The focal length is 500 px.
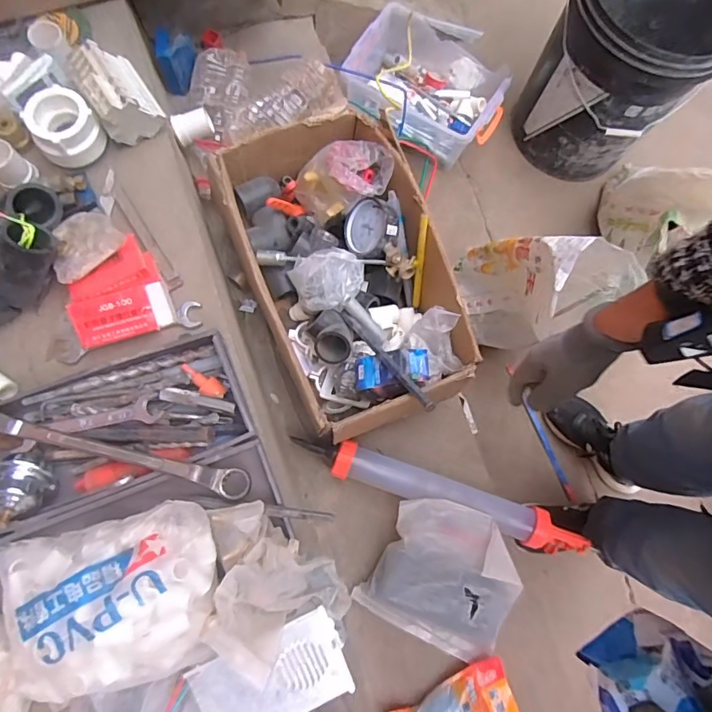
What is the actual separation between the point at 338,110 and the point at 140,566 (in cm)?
76.6

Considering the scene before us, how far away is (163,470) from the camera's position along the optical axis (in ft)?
1.97

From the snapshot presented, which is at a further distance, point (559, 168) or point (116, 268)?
point (559, 168)

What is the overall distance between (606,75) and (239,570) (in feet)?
3.43

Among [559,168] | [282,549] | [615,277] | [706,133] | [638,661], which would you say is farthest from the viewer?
[706,133]

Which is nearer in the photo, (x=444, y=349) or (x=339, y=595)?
(x=339, y=595)

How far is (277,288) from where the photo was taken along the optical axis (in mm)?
912

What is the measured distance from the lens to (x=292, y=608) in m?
0.59

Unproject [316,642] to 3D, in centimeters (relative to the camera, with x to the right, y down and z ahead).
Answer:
(-4.6, 33.2, 58.0)

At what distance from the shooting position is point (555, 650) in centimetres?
88.7

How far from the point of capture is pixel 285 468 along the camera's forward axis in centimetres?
84.2

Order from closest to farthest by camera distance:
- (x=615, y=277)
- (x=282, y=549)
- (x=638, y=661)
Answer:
(x=638, y=661)
(x=282, y=549)
(x=615, y=277)

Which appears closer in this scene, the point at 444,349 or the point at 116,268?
the point at 116,268

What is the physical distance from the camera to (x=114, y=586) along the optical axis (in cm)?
51.7

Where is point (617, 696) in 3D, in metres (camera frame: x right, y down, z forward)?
(0.210, 0.273, 0.402)

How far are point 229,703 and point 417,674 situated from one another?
1.240ft

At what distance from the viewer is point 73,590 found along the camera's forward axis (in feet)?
1.68

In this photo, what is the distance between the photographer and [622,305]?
0.47m

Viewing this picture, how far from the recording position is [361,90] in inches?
45.10

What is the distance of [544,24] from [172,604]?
1700 mm

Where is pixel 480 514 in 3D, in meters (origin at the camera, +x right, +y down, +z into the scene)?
(0.206, 0.263, 0.831)

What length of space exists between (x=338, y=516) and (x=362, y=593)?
0.12 meters

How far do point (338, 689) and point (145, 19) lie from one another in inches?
48.70
